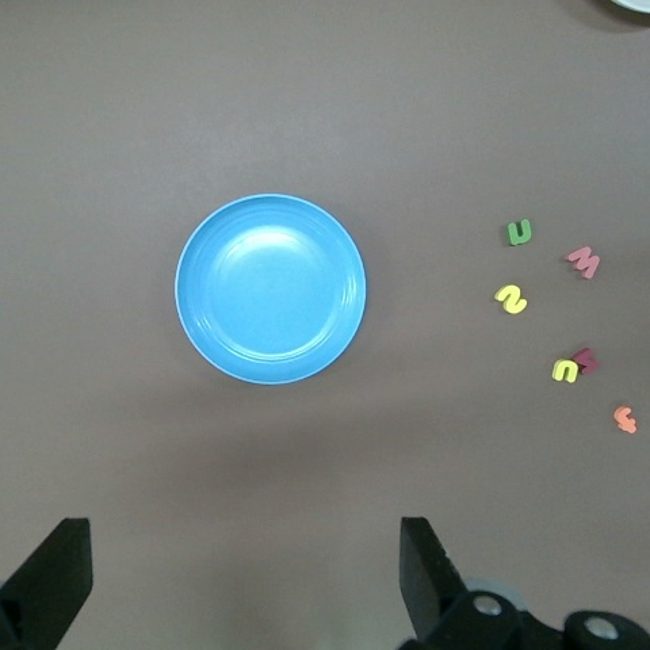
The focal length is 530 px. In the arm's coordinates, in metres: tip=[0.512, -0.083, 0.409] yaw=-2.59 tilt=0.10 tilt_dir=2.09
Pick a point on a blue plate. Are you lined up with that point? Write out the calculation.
Blue plate: pixel (271, 280)
Where the gripper would land: (272, 319)
Offset right in the picture: about 0.000 m
Offset up in the picture: about 0.041 m
Picture right, in the arm's axes = (cos(yaw), sin(yaw)) = (cos(-2.59), sin(-2.59)) = (-0.852, -0.524)
Picture up, in the arm's axes = (-sin(yaw), cos(yaw)) = (0.524, -0.852)
Move = offset right * picture right + offset up * picture up = 0.000 * (-0.852, -0.524) + 0.041 * (0.524, -0.852) = (0.021, -0.035) m
Goal = tip + move = (0.512, -0.083) + (0.021, -0.035) = (0.533, -0.118) m
Length of the move = sqrt(0.021^2 + (-0.035)^2) = 0.041 m
Lined up (within 0.02 m)? 0.041 >= 0.02, so no
